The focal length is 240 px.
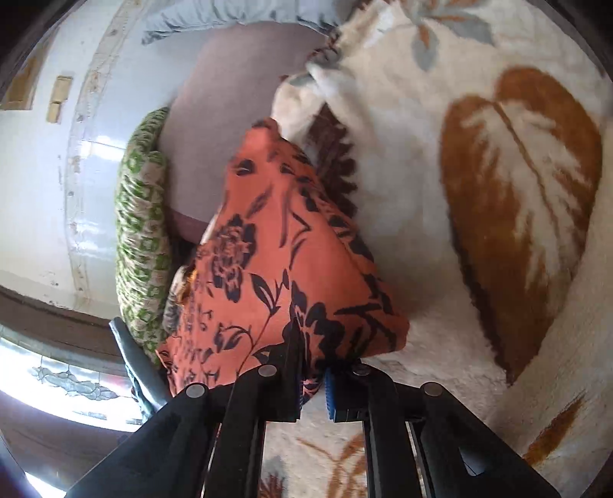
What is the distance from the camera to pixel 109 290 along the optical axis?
0.830 m

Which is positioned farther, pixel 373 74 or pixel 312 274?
pixel 373 74

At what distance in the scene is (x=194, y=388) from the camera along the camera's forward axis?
66mm

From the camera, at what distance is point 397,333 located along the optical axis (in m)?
0.092

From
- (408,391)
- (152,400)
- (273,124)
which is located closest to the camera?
(408,391)

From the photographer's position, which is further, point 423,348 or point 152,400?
point 152,400

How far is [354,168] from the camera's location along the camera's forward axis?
15.4cm

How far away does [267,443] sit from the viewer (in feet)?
0.530

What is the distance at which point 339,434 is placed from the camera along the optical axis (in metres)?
0.115

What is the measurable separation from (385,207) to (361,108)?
0.299ft

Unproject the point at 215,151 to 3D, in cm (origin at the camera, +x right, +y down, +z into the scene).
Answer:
(-17.0, -19.9, 36.7)

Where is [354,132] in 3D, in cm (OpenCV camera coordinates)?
(3.3, -9.8, 15.6)

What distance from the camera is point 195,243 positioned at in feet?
1.687

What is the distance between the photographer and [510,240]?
7.2 centimetres

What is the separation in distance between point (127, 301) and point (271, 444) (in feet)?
1.752

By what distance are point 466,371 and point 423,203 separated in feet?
0.281

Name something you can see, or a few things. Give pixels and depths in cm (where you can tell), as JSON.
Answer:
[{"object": "pillow", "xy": [142, 238], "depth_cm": 38.2}, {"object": "blanket", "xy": [441, 268], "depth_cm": 9.9}, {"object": "pale wall", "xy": [46, 192]}]

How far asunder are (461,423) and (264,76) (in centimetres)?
44.9
